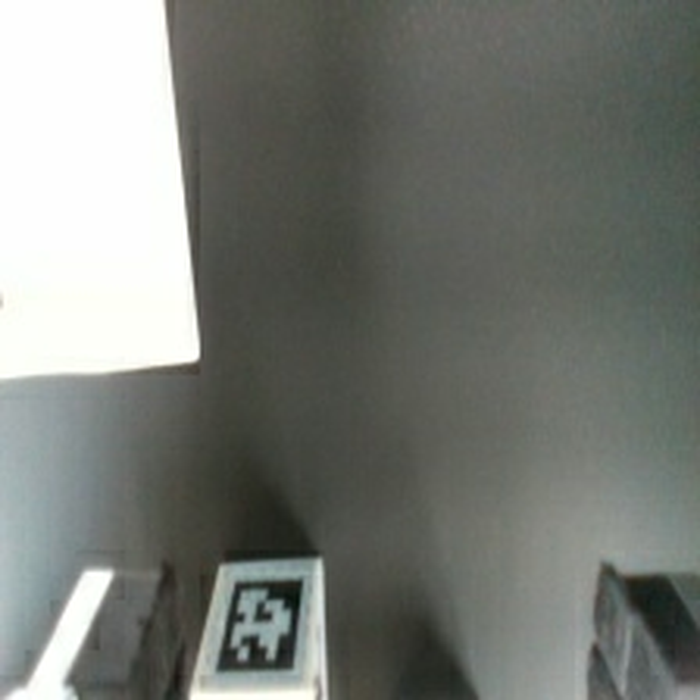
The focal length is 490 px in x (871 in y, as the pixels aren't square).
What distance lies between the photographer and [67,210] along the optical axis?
0.127 m

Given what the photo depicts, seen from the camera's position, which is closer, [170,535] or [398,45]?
[398,45]

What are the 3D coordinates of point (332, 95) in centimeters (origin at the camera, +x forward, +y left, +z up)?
(12.1, 0.5, 3.4)

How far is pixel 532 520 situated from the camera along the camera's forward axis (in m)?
0.147

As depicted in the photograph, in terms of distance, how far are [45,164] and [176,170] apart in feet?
0.107

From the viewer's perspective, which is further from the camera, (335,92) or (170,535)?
(170,535)

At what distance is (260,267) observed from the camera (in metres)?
0.130

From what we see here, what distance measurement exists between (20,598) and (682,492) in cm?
20.0

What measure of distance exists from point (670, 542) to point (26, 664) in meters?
0.201

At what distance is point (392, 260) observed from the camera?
130 millimetres

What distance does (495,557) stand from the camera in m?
0.150

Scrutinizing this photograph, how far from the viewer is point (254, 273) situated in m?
0.131

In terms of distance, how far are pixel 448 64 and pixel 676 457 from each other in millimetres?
93

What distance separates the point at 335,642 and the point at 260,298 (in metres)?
0.067

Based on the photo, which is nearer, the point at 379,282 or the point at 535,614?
the point at 379,282

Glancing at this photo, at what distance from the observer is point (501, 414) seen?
0.140 meters

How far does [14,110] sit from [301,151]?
0.232ft

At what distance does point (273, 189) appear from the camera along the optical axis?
12.6 centimetres

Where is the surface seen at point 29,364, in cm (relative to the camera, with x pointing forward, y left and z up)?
(13.5, 8.9, -0.3)

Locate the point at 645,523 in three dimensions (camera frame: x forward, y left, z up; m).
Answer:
(0.147, -0.086, -0.030)

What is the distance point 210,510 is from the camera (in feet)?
0.479
